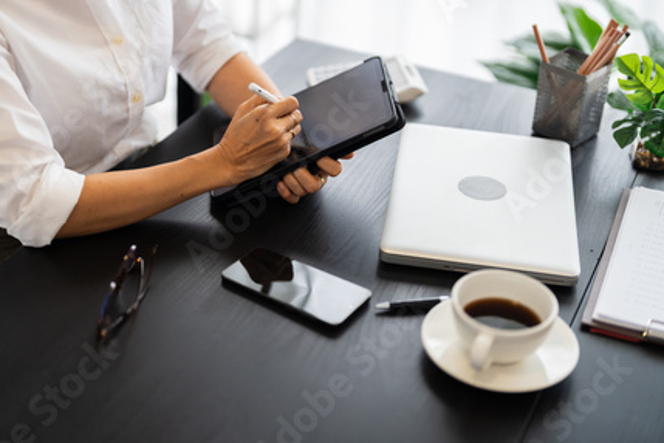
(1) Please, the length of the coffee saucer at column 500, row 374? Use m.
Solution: 0.16
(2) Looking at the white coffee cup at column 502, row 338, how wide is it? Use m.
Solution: 0.10
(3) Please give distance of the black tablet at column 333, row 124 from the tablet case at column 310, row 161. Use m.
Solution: 0.06
